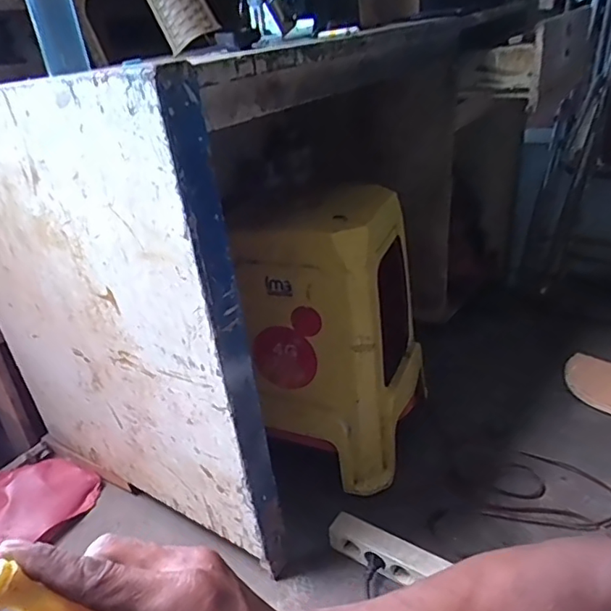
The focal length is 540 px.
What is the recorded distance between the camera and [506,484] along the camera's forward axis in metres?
0.96

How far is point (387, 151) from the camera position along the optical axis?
1.19 m

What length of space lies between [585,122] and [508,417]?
0.76 m

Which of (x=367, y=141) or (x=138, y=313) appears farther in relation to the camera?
(x=367, y=141)

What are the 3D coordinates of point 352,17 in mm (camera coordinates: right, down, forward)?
(84, -536, 1060)

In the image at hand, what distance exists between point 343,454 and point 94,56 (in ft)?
3.00

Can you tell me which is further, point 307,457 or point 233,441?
point 307,457

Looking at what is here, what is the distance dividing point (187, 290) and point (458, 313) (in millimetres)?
966

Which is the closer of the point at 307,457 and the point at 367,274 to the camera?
the point at 367,274

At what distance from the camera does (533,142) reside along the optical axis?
5.182 ft

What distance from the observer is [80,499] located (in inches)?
37.82

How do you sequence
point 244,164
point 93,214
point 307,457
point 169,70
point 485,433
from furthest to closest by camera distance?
point 244,164, point 485,433, point 307,457, point 93,214, point 169,70

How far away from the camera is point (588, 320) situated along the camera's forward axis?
1.40 m

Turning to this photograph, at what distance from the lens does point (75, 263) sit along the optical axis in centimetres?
71.0

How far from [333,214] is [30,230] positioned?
45.0cm

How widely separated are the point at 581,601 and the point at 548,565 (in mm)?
24

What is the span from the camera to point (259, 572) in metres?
0.81

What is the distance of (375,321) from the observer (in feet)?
2.83

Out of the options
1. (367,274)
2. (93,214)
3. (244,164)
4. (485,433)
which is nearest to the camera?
(93,214)

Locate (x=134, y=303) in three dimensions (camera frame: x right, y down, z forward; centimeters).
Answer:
(-21.8, -0.2, 66.9)

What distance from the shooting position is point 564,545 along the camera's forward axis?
1.107 feet

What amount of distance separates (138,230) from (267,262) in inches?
11.04

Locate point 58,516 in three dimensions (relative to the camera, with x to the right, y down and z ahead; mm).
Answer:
(-457, 389, 933)
